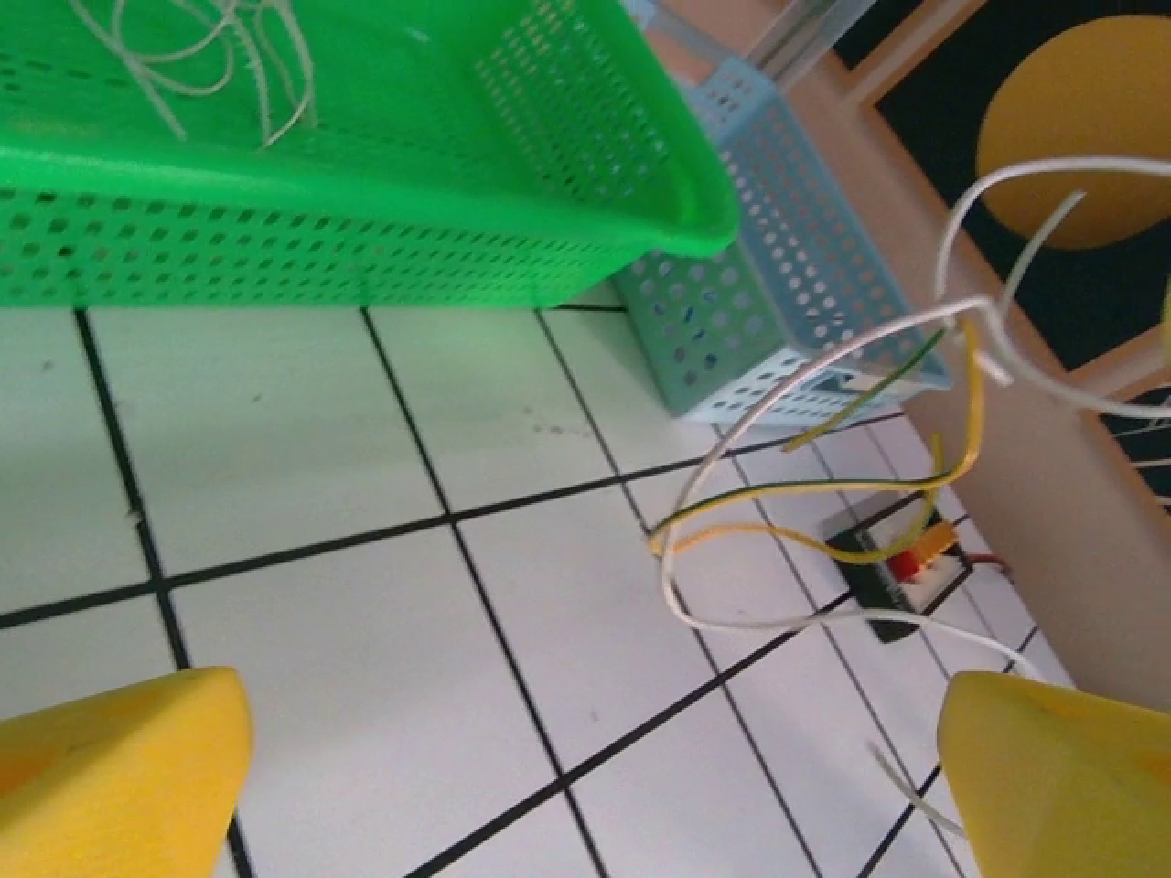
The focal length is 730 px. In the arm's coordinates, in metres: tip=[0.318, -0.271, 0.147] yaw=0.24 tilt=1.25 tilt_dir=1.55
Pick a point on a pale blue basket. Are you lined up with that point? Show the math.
Pale blue basket: pixel (725, 324)
Spot straight below the gripper: (243, 865)
Gap right in the picture ≈ 0.144 m
Gap up in the picture ≈ 0.246 m
Picture right, in the arm's axes = (cos(yaw), sin(yaw)) = (cos(0.24), sin(0.24)) = (0.971, 0.238)
Picture up, in the arm's axes = (-sin(yaw), cos(yaw)) = (-0.238, 0.971)
Move = gap right × picture right + gap up × picture up = 0.144 × (0.971, 0.238) + 0.246 × (-0.238, 0.971) = (0.081, 0.273) m
Goal = tip + move = (0.318, -0.271) + (0.081, 0.273) = (0.399, 0.002) m
Distance to move = √(0.081² + 0.273²) = 0.285 m
Lined up (within 0.02 m)? 0.285 ≥ 0.02, so no
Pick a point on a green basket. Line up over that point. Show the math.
Green basket: pixel (505, 147)
Spot straight below the gripper: (243, 865)
Gap right in the picture ≈ 0.030 m
Gap up in the picture ≈ 0.354 m
Picture right, in the arm's axes = (cos(yaw), sin(yaw)) = (cos(0.24), sin(0.24)) = (0.971, 0.238)
Picture up, in the arm's axes = (-sin(yaw), cos(yaw)) = (-0.238, 0.971)
Move = gap right × picture right + gap up × picture up = 0.030 × (0.971, 0.238) + 0.354 × (-0.238, 0.971) = (-0.055, 0.351) m
Goal = tip + move = (0.318, -0.271) + (-0.055, 0.351) = (0.263, 0.080) m
Distance to move = √((-0.055)² + 0.351²) = 0.355 m
Lined up already (within 0.02 m)? 0.355 ≥ 0.02, so no
